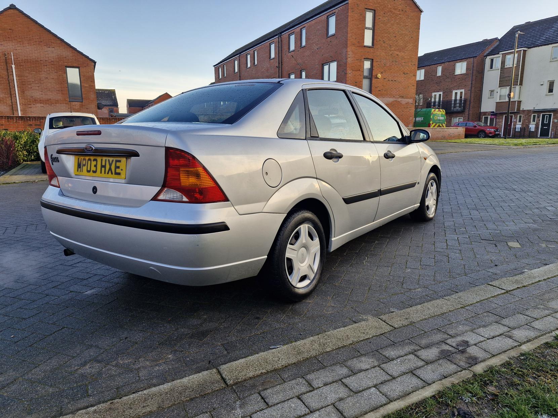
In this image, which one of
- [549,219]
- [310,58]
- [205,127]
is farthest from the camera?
[310,58]

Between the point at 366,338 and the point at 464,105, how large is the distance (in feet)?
171

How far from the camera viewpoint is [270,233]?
111 inches

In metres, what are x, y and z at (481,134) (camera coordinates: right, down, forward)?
(18.42, -6.80, 37.41)

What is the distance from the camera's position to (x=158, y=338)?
275 cm

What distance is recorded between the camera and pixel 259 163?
8.95ft

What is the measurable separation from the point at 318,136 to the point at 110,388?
232 centimetres

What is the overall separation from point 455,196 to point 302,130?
219 inches

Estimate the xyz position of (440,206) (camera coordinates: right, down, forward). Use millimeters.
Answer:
(2706, -34, 6863)

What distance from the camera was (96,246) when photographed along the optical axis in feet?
9.32

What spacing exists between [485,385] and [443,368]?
0.76 feet

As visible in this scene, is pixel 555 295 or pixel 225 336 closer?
pixel 225 336

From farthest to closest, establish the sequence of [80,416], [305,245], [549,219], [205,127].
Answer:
[549,219] → [305,245] → [205,127] → [80,416]

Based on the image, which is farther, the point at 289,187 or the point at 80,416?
the point at 289,187

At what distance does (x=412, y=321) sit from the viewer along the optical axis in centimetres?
291

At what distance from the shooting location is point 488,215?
20.4 feet

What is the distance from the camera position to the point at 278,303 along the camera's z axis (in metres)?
3.25

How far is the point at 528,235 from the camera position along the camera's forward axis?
5.06 metres

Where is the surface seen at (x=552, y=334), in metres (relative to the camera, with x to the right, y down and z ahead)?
(1.77, 0.81, 2.65)

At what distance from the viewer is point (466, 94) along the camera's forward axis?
48344 mm

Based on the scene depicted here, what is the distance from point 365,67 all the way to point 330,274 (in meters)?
25.1

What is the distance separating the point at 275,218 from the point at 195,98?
1.45m

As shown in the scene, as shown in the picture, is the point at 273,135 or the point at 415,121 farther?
the point at 415,121
